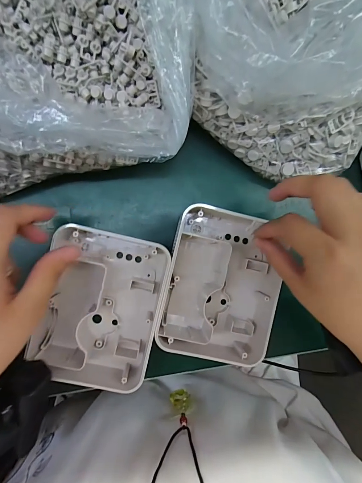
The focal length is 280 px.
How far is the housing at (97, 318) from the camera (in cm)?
25.3
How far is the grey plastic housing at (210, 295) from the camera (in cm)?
26.2
